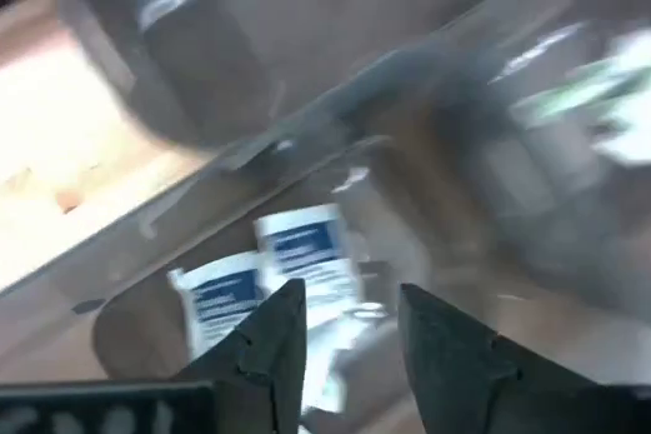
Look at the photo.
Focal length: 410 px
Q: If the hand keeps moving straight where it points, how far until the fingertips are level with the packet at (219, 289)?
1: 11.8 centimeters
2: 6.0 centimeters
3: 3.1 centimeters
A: 2: 6.0 centimeters
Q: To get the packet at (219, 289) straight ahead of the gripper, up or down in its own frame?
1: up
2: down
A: 2: down
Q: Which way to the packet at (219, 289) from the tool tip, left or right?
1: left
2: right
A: 1: left
